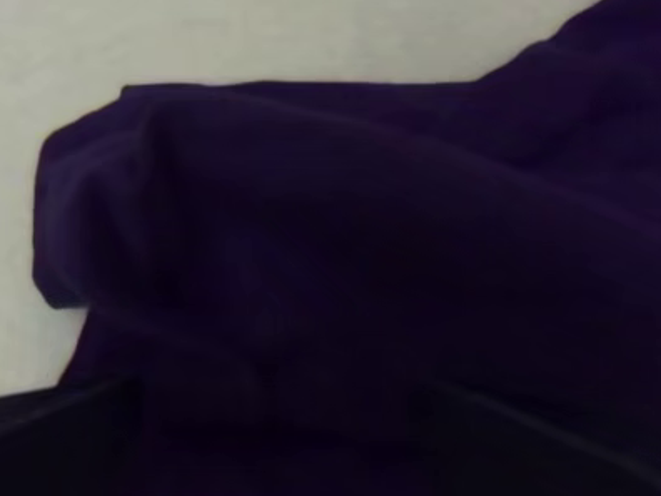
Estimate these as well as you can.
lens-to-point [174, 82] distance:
198 millimetres
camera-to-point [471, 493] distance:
86 millimetres
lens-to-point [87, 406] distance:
81 millimetres
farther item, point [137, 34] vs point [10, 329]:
Point [137, 34]
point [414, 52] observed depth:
198 millimetres
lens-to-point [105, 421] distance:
89 millimetres
